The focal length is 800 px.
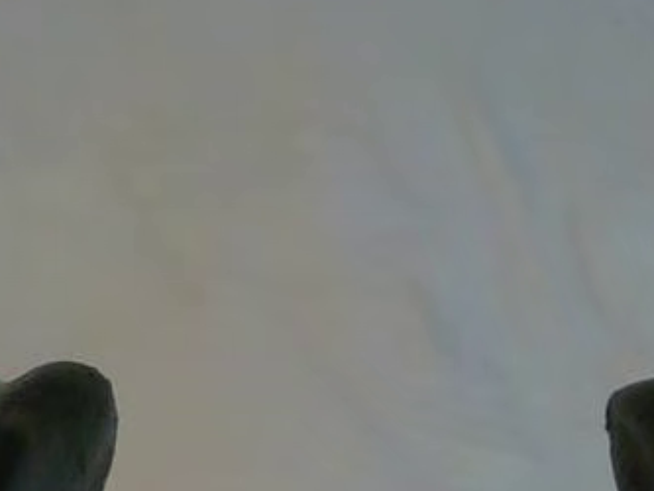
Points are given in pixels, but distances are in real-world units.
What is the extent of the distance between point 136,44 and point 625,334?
0.292m

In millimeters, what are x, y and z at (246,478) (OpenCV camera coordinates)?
(-28, 80, 268)

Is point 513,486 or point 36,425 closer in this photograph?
point 36,425

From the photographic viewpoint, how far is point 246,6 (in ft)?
1.537

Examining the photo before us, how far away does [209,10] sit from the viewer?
0.464 m

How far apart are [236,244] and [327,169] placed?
0.200 ft

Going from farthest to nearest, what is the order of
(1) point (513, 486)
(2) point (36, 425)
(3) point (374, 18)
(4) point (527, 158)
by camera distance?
1. (3) point (374, 18)
2. (4) point (527, 158)
3. (1) point (513, 486)
4. (2) point (36, 425)

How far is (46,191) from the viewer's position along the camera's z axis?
1.177ft

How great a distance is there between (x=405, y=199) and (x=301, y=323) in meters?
0.084

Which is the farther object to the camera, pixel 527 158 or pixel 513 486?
pixel 527 158

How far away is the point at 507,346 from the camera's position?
1.013 feet

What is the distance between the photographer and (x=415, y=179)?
371 mm

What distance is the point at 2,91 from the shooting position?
409mm

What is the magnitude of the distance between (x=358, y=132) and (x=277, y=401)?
156 mm

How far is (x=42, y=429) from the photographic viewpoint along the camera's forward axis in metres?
0.080

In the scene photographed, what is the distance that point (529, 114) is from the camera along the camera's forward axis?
40.6 centimetres

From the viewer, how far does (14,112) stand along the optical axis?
397mm

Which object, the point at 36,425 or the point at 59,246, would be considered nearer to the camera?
the point at 36,425

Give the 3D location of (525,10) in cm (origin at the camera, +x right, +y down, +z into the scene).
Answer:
(11.3, -13.3, 47.1)

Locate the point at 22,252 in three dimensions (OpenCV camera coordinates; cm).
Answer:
(-12.8, 0.3, 33.3)

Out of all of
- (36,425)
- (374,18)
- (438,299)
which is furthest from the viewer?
(374,18)

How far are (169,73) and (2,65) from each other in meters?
0.089

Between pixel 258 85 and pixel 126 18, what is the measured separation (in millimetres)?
98
